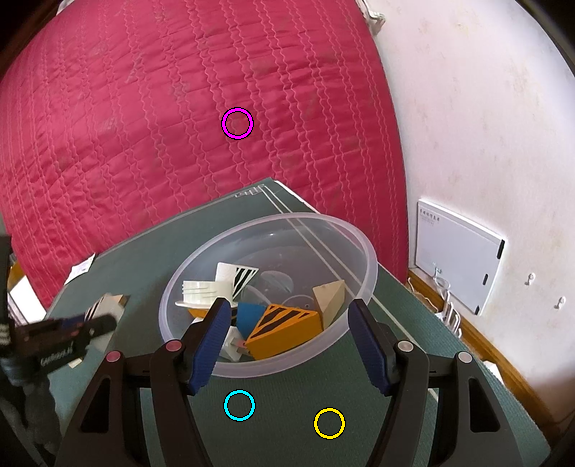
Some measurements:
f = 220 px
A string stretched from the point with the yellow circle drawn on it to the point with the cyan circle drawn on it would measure 7 centimeters.
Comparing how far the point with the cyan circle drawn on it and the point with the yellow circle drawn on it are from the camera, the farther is the point with the cyan circle drawn on it.
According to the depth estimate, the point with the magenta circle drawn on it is 54 centimeters from the camera.
